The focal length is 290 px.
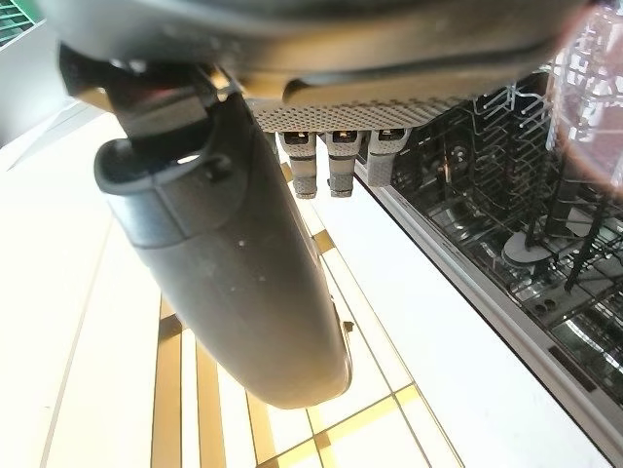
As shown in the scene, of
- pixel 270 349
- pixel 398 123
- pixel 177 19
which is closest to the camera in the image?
pixel 177 19

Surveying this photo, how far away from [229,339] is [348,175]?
0.132m

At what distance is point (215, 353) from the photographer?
0.069 m

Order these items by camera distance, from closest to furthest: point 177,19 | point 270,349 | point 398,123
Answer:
point 177,19 < point 270,349 < point 398,123

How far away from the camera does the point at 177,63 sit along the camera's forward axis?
0.151 feet

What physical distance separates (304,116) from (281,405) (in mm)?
84

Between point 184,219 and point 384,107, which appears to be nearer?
point 184,219

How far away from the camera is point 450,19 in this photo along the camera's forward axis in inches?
1.74

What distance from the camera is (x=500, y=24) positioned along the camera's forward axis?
4.6cm

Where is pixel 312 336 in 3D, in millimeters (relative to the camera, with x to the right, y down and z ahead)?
(1, 23, 72)

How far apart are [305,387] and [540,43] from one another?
90mm

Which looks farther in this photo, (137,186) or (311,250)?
(311,250)

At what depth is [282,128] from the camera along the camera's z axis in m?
0.101

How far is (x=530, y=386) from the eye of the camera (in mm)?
186

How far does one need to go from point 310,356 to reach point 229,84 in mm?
62

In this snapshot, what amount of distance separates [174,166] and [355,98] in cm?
4.1

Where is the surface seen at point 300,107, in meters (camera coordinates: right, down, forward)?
(-0.003, -0.033, 0.073)

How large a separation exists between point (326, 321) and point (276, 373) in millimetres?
18

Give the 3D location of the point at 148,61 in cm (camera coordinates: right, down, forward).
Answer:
(-2.5, -2.8, 4.5)

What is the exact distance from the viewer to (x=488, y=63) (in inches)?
2.14

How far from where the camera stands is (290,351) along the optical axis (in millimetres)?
70

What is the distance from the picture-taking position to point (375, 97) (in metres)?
0.067

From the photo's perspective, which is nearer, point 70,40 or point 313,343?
point 70,40
